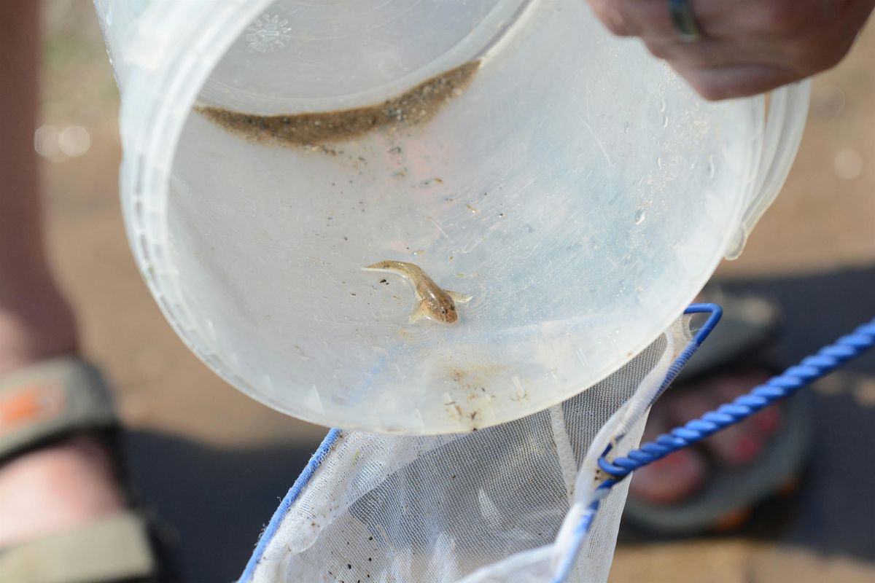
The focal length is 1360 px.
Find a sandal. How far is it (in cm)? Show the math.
Position in the image: (774, 457)
Edges: (709, 530), (765, 302)
Apparent span = √((765 − 709)² + (530 − 302)²) = 235 px
True span ≈ 11.0 cm
Distance = focal length × true span / apparent span = 1360 × 11.0 / 235 = 63.7 cm
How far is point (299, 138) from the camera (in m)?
0.519
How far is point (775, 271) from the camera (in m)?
0.709
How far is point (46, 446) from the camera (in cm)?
62.9
